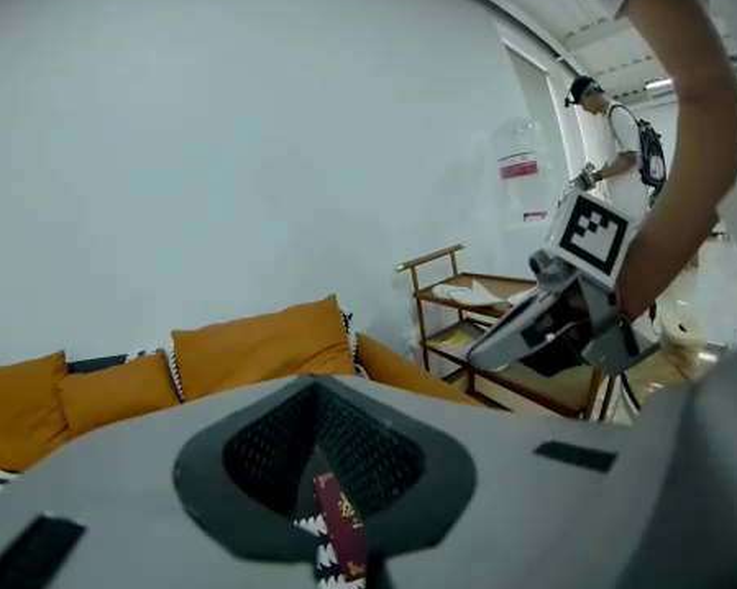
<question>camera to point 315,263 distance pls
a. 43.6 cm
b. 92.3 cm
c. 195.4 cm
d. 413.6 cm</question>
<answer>b. 92.3 cm</answer>
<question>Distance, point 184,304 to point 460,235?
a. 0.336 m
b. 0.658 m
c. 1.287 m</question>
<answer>c. 1.287 m</answer>
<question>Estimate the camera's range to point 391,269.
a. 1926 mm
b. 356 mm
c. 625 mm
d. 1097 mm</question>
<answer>d. 1097 mm</answer>
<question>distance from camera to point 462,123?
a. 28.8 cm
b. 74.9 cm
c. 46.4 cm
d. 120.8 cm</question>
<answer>d. 120.8 cm</answer>
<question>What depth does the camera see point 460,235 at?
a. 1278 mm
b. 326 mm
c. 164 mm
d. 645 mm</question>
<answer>a. 1278 mm</answer>
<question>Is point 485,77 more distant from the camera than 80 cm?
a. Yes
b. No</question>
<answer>a. Yes</answer>
